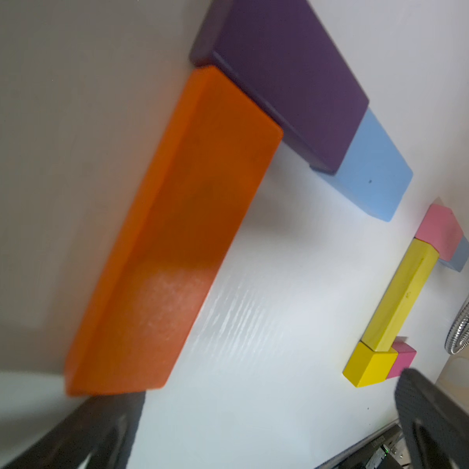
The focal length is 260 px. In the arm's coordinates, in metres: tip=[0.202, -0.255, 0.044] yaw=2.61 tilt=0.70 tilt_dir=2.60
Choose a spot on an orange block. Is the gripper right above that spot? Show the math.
Orange block: at (176, 243)
Going straight down, the gripper lands at: (227, 329)
Offset right in the image ≈ -0.018 m
Offset up in the image ≈ 0.052 m
Image right, in the arm's axes = (cos(yaw), sin(yaw)) = (cos(2.61), sin(2.61)) = (-0.862, 0.507)
Image up, in the arm's axes = (-sin(yaw), cos(yaw)) = (-0.507, -0.862)
Move = offset right × image right + offset up × image up = -0.018 × (-0.862, 0.507) + 0.052 × (-0.507, -0.862) = (-0.011, -0.054) m
Target = tip + move = (0.202, -0.255) + (-0.011, -0.054) = (0.191, -0.309) m
Length of the move = √((-0.011)² + (-0.054)²) = 0.055 m
Lined up (within 0.02 m)? 0.055 ≥ 0.02, so no
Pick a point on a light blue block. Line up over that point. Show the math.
Light blue block: at (371, 170)
Going straight down, the gripper lands at: (227, 329)
Offset right in the image ≈ 0.068 m
Offset up in the image ≈ 0.058 m
Image right, in the arm's axes = (cos(yaw), sin(yaw)) = (cos(2.61), sin(2.61)) = (-0.862, 0.507)
Image up, in the arm's axes = (-sin(yaw), cos(yaw)) = (-0.507, -0.862)
Move = offset right × image right + offset up × image up = 0.068 × (-0.862, 0.507) + 0.058 × (-0.507, -0.862) = (-0.088, -0.016) m
Target = tip + move = (0.202, -0.255) + (-0.088, -0.016) = (0.114, -0.271) m
Length of the move = √((-0.088)² + (-0.016)²) = 0.089 m
Already lined up (within 0.02 m)? 0.089 ≥ 0.02, so no
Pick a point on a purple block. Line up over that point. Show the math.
Purple block: at (285, 77)
Going straight down, the gripper lands at: (227, 329)
Offset right in the image ≈ 0.019 m
Offset up in the image ≈ 0.091 m
Image right, in the arm's axes = (cos(yaw), sin(yaw)) = (cos(2.61), sin(2.61)) = (-0.862, 0.507)
Image up, in the arm's axes = (-sin(yaw), cos(yaw)) = (-0.507, -0.862)
Move = offset right × image right + offset up × image up = 0.019 × (-0.862, 0.507) + 0.091 × (-0.507, -0.862) = (-0.063, -0.069) m
Target = tip + move = (0.202, -0.255) + (-0.063, -0.069) = (0.139, -0.324) m
Length of the move = √((-0.063)² + (-0.069)²) = 0.093 m
Already lined up (within 0.02 m)? 0.093 ≥ 0.02, so no
